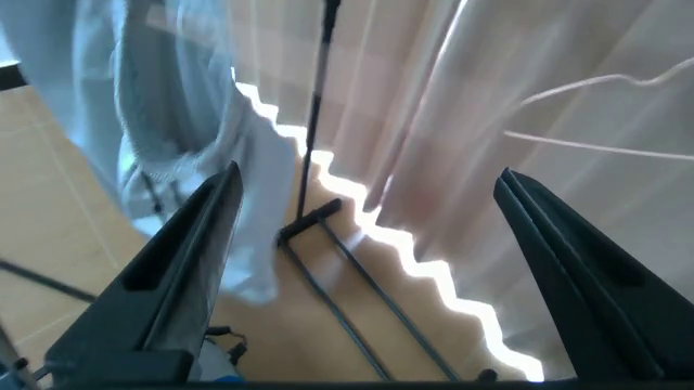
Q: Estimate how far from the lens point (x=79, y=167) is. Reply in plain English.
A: The depth of point (x=79, y=167) is 125.0 cm.
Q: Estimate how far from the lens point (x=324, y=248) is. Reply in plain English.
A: The depth of point (x=324, y=248) is 119.6 cm.
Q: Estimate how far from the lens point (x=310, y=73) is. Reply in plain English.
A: The depth of point (x=310, y=73) is 101.8 cm.
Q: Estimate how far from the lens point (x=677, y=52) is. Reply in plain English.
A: The depth of point (x=677, y=52) is 48.2 cm.
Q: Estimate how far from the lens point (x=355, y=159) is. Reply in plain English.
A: The depth of point (x=355, y=159) is 112.7 cm.
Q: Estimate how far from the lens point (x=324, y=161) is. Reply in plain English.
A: The depth of point (x=324, y=161) is 125.3 cm.
